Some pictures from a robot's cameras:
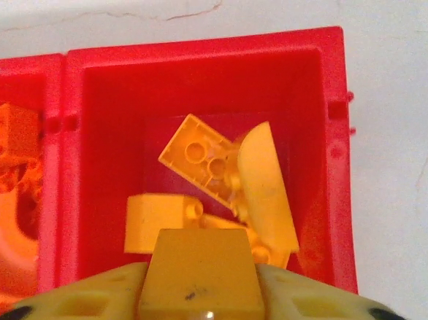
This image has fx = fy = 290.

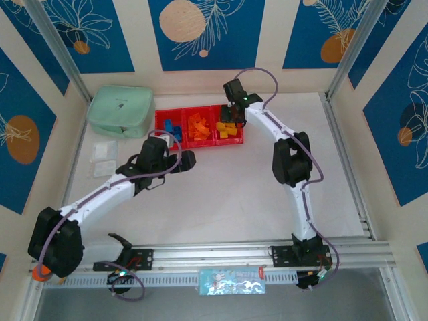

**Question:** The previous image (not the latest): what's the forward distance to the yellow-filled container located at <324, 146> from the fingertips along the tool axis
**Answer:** Roughly 37 mm

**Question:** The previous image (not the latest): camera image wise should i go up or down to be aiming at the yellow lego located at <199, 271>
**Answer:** Up

